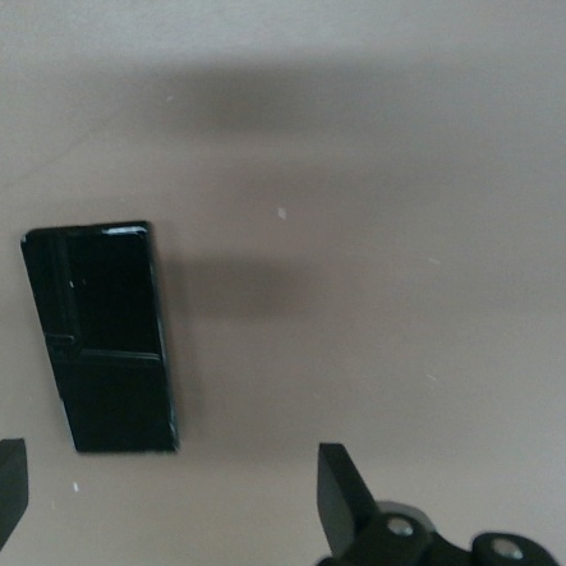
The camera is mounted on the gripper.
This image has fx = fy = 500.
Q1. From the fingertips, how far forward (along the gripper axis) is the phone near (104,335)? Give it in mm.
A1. 133 mm along the approach axis.

